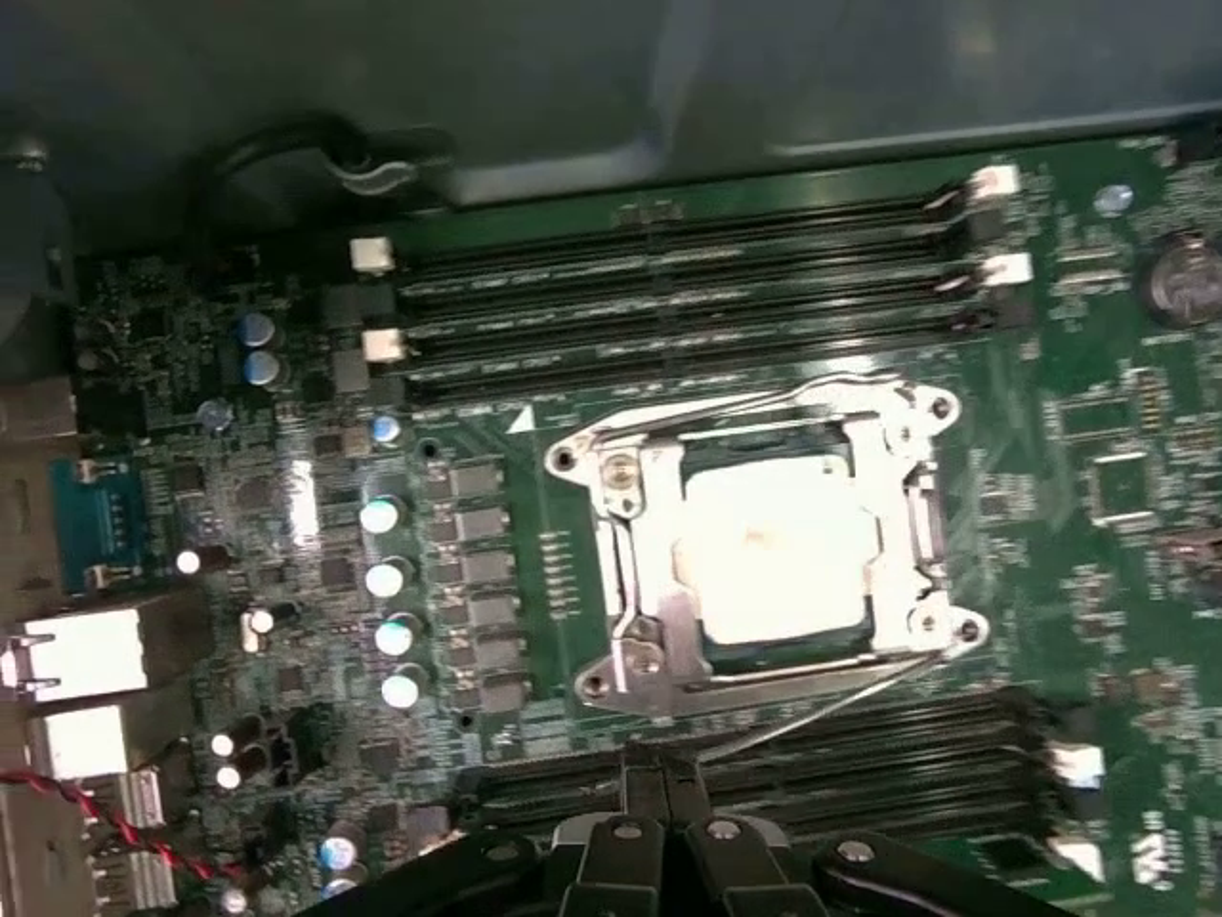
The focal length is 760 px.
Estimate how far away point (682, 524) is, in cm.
17.9
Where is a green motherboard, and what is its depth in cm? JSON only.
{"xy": [319, 409], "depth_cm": 18.2}
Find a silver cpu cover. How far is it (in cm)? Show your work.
Location: (783, 549)
Endpoints: (600, 564), (939, 522)
Apparent size = sqrt((939 - 600)**2 + (564 - 522)**2) = 342 px
Real size ~ 8.3 cm
Depth = focal length * real size / apparent size = 760 * 8.3 / 342 = 18.4 cm
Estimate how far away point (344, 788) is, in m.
0.182
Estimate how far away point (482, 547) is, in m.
0.179
